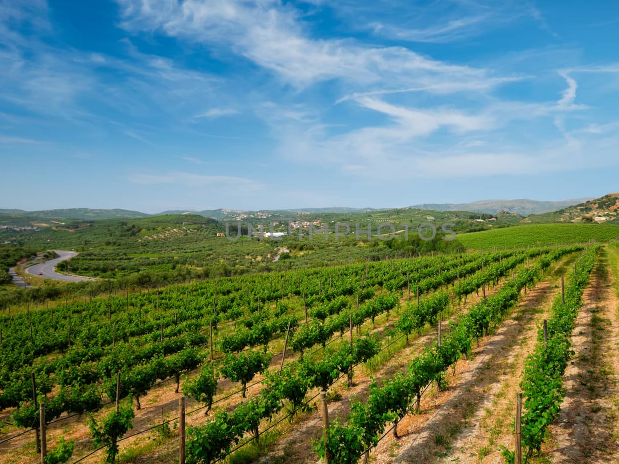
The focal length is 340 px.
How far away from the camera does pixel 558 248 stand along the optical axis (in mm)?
41887

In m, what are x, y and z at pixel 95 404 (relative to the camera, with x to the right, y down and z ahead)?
(-6.30, 5.17, 10.73)

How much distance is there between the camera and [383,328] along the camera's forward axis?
60.3 feet

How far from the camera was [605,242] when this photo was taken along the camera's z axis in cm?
5366

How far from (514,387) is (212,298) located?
26.7 m

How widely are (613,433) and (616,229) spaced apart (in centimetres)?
7856

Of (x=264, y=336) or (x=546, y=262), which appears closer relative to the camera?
(x=264, y=336)

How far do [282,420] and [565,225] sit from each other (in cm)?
7949

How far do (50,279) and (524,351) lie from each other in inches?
3123

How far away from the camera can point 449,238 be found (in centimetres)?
7136

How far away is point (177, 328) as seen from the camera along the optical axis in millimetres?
20486

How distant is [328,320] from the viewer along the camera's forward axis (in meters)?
20.8

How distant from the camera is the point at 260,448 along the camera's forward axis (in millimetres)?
8332

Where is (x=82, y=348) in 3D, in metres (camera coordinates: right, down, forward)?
(-11.22, 5.87, 17.99)

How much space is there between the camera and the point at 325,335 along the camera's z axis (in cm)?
1522

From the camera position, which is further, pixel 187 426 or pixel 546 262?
pixel 546 262

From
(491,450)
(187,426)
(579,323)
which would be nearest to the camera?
(491,450)

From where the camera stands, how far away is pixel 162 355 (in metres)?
15.6

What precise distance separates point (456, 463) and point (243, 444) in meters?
4.84

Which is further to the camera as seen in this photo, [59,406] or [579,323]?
[579,323]

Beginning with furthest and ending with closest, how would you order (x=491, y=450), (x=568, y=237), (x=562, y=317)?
(x=568, y=237) → (x=562, y=317) → (x=491, y=450)

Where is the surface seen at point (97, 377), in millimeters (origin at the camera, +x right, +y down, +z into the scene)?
(-7684, 5358, 13158)

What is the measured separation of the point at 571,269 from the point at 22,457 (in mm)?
36248
